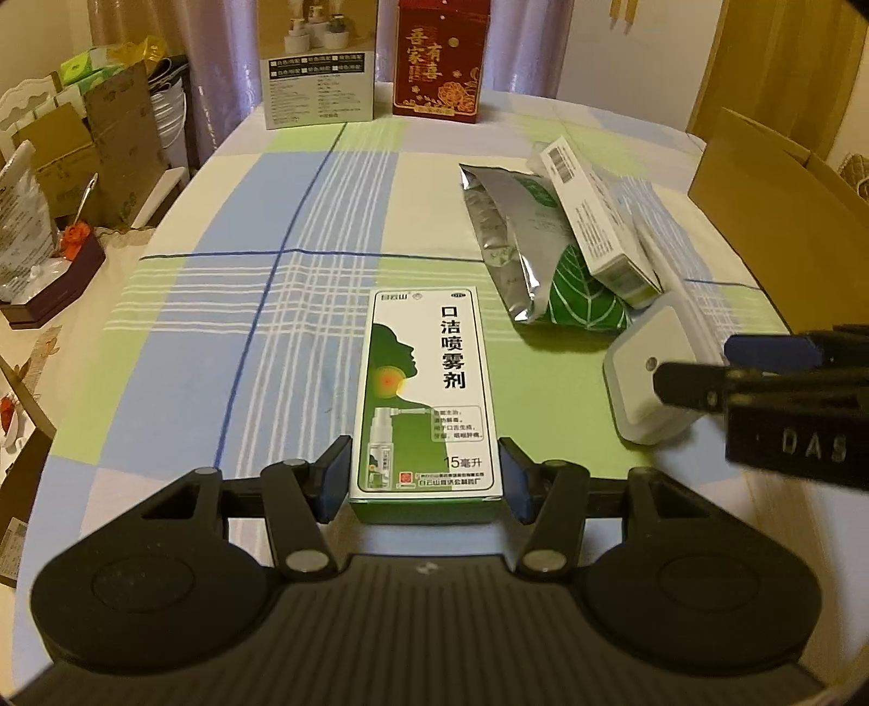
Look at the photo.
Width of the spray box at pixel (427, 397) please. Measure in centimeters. 5
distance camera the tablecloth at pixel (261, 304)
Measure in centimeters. 24
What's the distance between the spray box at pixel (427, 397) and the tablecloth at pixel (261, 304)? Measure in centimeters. 14
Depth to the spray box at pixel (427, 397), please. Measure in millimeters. 158
